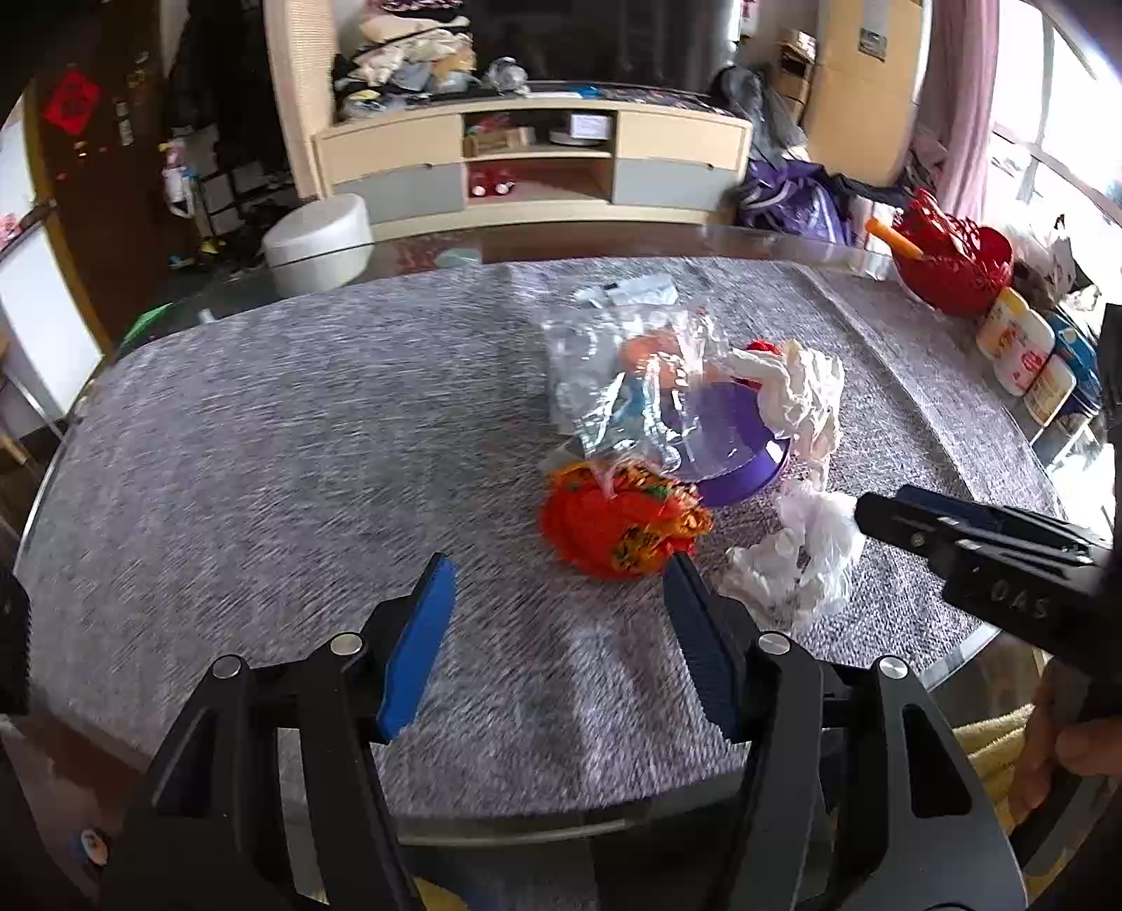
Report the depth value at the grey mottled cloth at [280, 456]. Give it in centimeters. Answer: 22.6 cm.
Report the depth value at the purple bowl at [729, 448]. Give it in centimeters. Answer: 18.4 cm.
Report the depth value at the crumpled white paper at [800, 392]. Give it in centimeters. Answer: 17.4 cm.
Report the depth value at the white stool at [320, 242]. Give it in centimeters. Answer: 89.1 cm.
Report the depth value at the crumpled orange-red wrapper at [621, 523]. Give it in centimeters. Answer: 17.2 cm.
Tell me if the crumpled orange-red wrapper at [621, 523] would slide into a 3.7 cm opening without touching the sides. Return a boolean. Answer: False
